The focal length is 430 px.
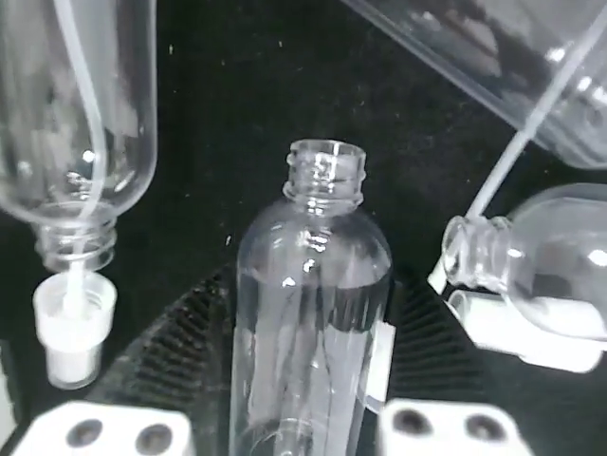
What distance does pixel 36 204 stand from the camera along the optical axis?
105 mm

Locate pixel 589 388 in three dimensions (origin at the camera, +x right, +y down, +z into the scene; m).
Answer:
(0.108, 0.062, 0.160)

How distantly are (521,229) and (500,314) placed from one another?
0.093 ft

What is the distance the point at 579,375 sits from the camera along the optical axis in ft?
0.52

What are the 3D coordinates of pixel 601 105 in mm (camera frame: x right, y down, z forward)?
(82, -31, 116)

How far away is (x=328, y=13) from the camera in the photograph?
11.1cm

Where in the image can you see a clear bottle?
(313, 286)

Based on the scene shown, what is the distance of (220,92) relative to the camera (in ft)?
0.40

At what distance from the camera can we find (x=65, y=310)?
0.14 meters

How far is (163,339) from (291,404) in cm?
4.2

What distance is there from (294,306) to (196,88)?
67mm

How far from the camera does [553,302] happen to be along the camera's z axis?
4.66 inches

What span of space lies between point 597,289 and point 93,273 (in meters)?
0.15

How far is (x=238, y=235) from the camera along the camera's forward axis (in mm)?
143

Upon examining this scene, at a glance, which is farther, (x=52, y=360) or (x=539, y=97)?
(x=52, y=360)

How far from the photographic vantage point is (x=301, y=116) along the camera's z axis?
0.12 meters

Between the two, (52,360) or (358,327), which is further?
(52,360)
